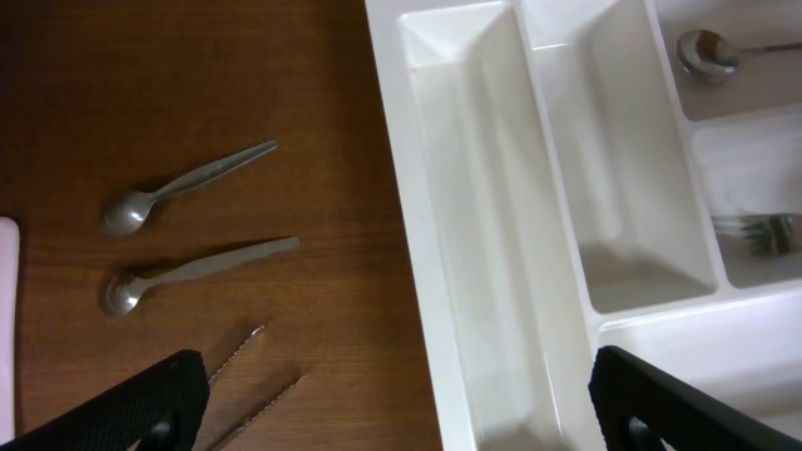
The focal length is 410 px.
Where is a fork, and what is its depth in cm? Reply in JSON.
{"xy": [767, 231], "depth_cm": 28.0}
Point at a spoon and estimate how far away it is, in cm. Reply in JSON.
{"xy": [127, 212], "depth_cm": 26.8}
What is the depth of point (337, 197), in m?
0.28
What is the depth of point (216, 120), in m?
0.29
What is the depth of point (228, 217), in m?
0.28
